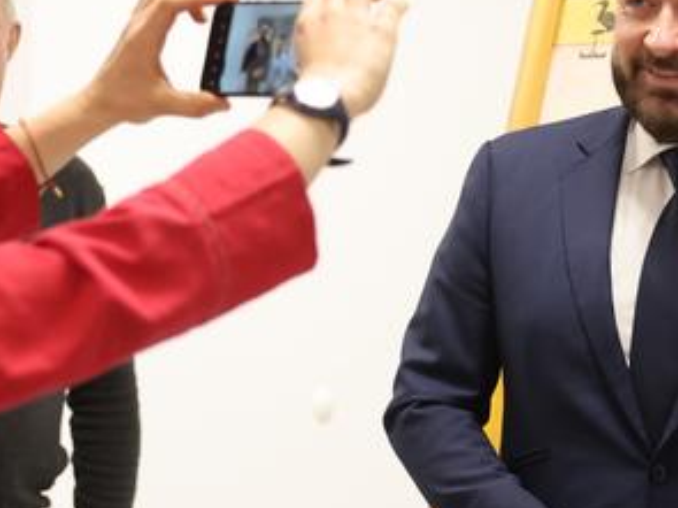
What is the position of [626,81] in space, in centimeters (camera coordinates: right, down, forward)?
(36, -22, 256)

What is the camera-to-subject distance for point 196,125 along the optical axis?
15.3 ft

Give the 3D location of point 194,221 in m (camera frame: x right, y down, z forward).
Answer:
(-0.10, -0.02, 1.40)

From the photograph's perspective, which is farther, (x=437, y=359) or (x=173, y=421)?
(x=173, y=421)

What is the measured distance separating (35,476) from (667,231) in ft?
3.40

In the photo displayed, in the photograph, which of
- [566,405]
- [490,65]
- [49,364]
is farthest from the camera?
[490,65]

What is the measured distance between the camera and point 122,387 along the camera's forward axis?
10.8ft

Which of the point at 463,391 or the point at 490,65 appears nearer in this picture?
the point at 463,391

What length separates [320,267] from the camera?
14.5ft

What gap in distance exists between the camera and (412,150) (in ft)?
13.7

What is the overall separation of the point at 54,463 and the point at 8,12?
711 millimetres

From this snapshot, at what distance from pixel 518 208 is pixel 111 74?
926mm

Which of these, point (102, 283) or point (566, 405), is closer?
point (102, 283)

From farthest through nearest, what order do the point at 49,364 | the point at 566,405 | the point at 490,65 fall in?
1. the point at 490,65
2. the point at 566,405
3. the point at 49,364

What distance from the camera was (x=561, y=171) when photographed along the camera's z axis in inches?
104

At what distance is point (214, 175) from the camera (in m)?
1.43

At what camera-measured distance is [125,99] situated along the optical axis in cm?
182

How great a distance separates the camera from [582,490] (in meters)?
2.49

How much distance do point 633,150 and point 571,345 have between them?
0.93 feet

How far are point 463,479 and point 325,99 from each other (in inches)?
42.7

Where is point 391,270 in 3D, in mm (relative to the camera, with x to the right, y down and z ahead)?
(110, 34, 4230)

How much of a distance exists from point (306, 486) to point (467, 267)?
1.83 m

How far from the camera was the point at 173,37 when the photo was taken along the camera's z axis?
13.7ft
